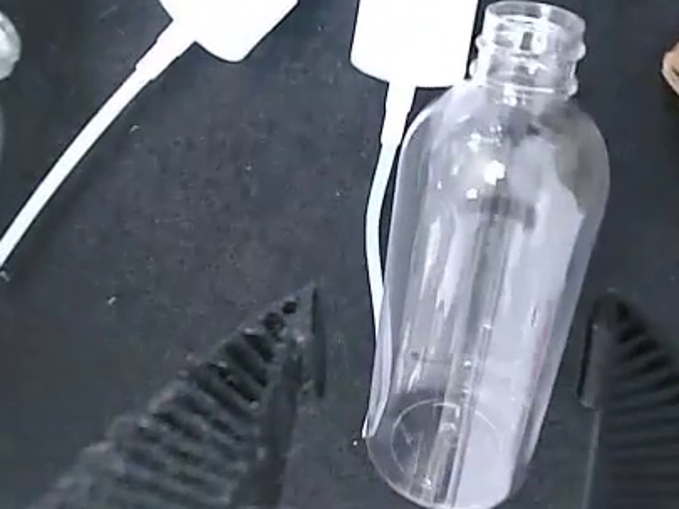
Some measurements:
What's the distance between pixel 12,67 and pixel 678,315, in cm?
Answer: 17.8 centimeters
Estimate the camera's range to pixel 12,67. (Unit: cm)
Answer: About 18.6 centimeters from the camera.
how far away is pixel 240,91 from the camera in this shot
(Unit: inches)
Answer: 7.2 inches or so.
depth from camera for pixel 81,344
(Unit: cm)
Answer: Close to 22.8 centimeters.
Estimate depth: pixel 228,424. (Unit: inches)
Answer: Its depth is about 4.1 inches.
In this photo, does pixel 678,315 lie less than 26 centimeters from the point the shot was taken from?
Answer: Yes
